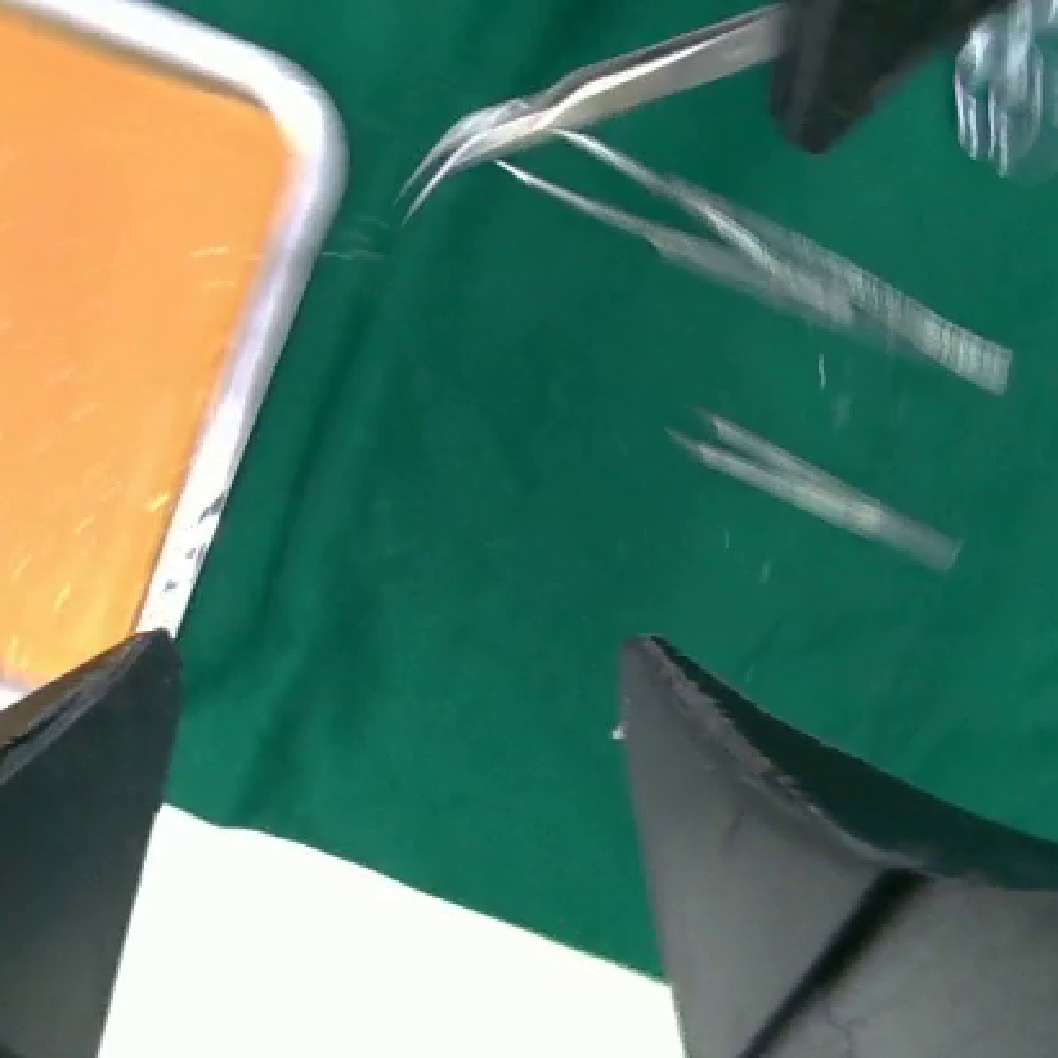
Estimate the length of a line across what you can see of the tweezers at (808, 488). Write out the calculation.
Physical span ≈ 10.5 cm
Opposite edges: (711, 440), (953, 561)
Span in the image = √((953 - 711)² + (561 - 440)²) = 271 px
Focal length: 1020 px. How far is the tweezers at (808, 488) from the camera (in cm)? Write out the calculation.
Distance from the camera = focal length · physical span / span in the image = 1020 · 10.5 / 271 = 39.5 cm
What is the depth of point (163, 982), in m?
0.407
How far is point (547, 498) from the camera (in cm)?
37.8
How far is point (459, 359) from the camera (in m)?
0.364
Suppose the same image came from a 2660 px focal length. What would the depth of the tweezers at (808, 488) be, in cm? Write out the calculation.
Distance from the camera = focal length · physical span / span in the image = 2660 · 10.5 / 271 = 103.1 cm
